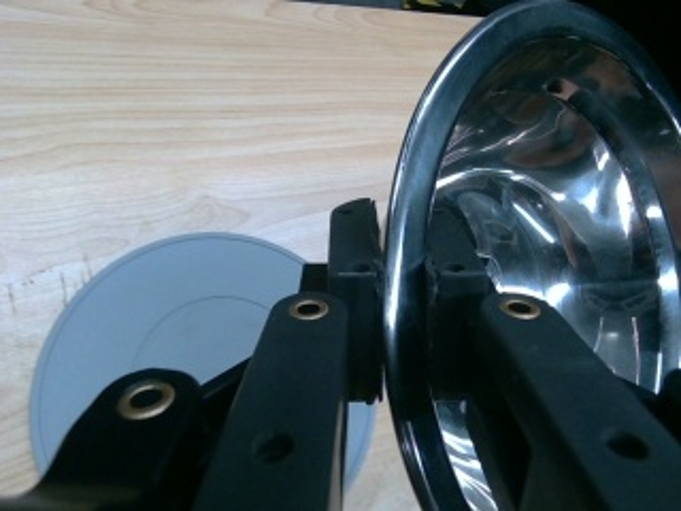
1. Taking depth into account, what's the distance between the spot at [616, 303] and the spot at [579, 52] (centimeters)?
About 9.5 centimeters.
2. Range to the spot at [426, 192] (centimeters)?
About 9.5 centimeters.
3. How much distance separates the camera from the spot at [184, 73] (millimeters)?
About 304 millimeters.
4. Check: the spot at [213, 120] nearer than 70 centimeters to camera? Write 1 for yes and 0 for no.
1
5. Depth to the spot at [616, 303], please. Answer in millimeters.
About 175 millimeters.
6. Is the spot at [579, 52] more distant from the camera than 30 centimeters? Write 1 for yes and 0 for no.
0
